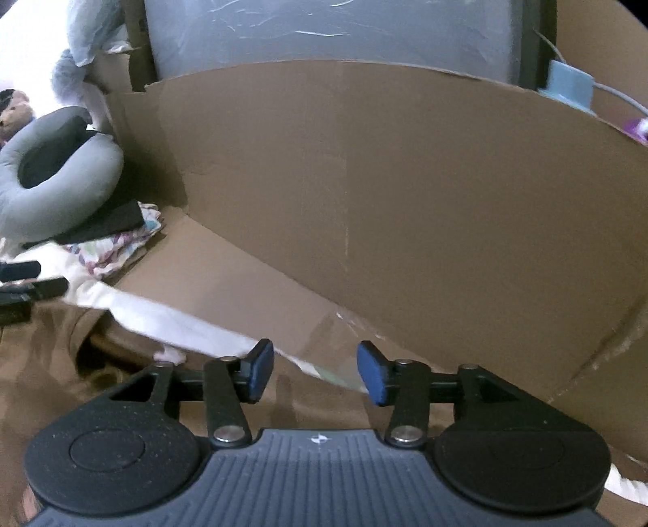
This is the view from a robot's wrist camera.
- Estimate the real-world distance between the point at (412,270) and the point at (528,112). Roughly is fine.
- 132 millimeters
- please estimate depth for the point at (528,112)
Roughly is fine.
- 96 millimeters
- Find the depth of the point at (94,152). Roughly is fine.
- 318 millimeters
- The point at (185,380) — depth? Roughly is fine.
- 78 millimeters
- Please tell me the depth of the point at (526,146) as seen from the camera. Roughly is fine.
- 105 millimeters
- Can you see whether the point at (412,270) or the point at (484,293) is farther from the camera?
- The point at (412,270)
